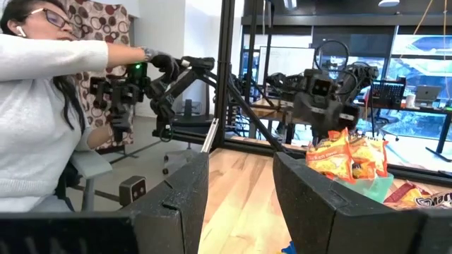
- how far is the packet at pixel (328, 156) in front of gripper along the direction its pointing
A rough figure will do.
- 34 cm
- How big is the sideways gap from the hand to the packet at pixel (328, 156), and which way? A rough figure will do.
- right 21 cm
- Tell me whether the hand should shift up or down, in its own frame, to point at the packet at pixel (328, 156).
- down
